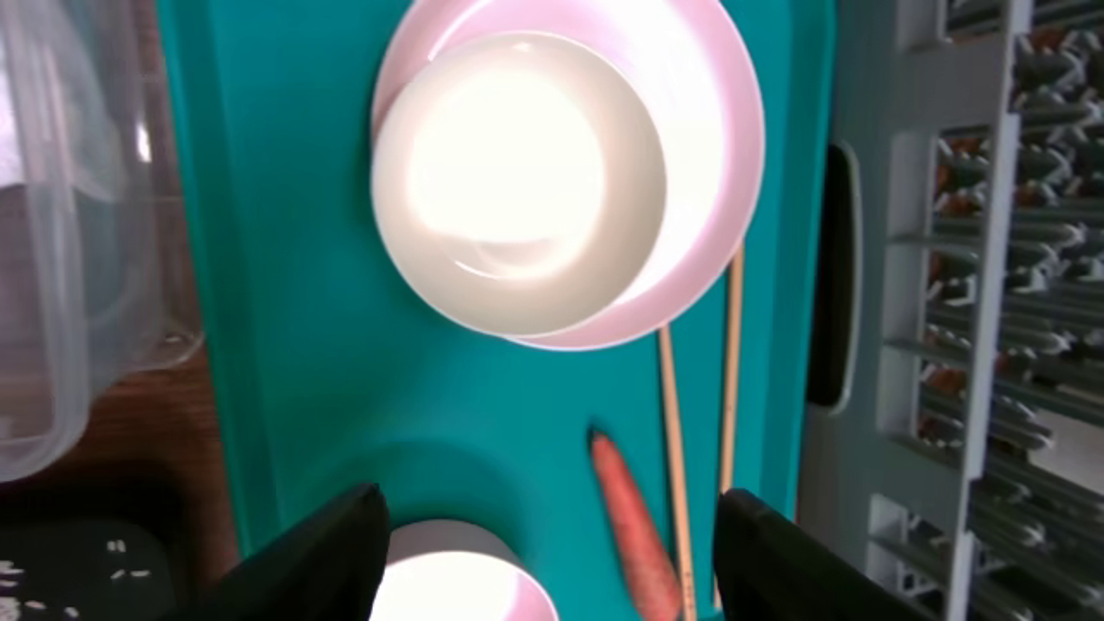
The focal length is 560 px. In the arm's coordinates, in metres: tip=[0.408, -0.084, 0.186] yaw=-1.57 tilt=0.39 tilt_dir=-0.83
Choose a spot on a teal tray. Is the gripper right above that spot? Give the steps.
Teal tray: at (401, 402)
Spot straight below the gripper: (447, 320)
Offset right in the image ≈ -0.021 m
Offset up in the image ≈ -0.047 m
Image right, in the arm's axes = (cos(yaw), sin(yaw)) = (cos(-1.57), sin(-1.57)) = (0.001, -1.000)
Image up, in the arm's axes = (-sin(yaw), cos(yaw)) = (1.000, 0.001)
Move = offset right × image right + offset up × image up = -0.021 × (0.001, -1.000) + (-0.047) × (1.000, 0.001) = (-0.047, 0.021) m
Target = tip + move = (0.408, -0.084) + (-0.047, 0.021) = (0.361, -0.063) m
Length of the move = √((-0.047)² + 0.021²) = 0.051 m
Lined up (within 0.02 m)? 0.051 ≥ 0.02, so no
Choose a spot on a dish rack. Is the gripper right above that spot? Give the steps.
Dish rack: at (953, 466)
Spot straight below the gripper: (447, 320)
Offset right in the image ≈ 0.223 m
Offset up in the image ≈ -0.068 m
Image right, in the arm's axes = (cos(yaw), sin(yaw)) = (cos(-1.57), sin(-1.57)) = (0.001, -1.000)
Image up, in the arm's axes = (-sin(yaw), cos(yaw)) = (1.000, 0.001)
Move = offset right × image right + offset up × image up = 0.223 × (0.001, -1.000) + (-0.068) × (1.000, 0.001) = (-0.068, -0.223) m
Target = tip + move = (0.408, -0.084) + (-0.068, -0.223) = (0.340, -0.307) m
Length of the move = √((-0.068)² + (-0.223)²) = 0.233 m
Lined up (within 0.02 m)? 0.233 ≥ 0.02, so no
